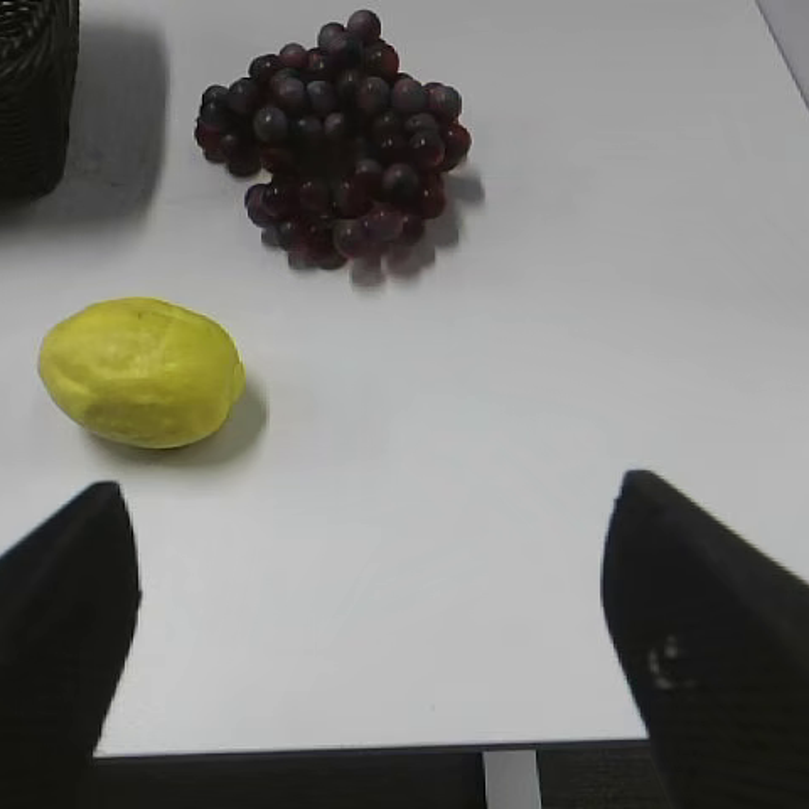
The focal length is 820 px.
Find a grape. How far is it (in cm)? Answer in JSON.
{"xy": [341, 142], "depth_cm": 43.2}
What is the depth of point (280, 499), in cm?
35.3
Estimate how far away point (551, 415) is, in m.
0.37
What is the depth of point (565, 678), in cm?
30.6
